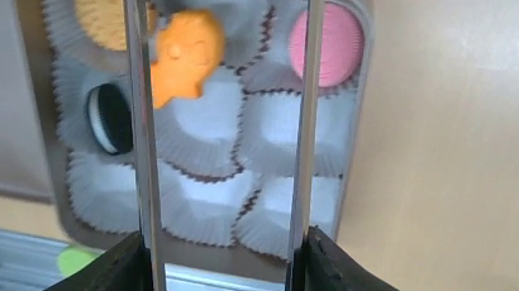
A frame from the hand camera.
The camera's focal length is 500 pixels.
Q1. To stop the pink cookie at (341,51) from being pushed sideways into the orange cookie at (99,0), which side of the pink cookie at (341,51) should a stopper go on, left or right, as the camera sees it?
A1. Left

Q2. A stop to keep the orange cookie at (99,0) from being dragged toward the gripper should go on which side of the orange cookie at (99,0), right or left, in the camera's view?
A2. Right

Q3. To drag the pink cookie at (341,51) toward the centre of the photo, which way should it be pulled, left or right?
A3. Left

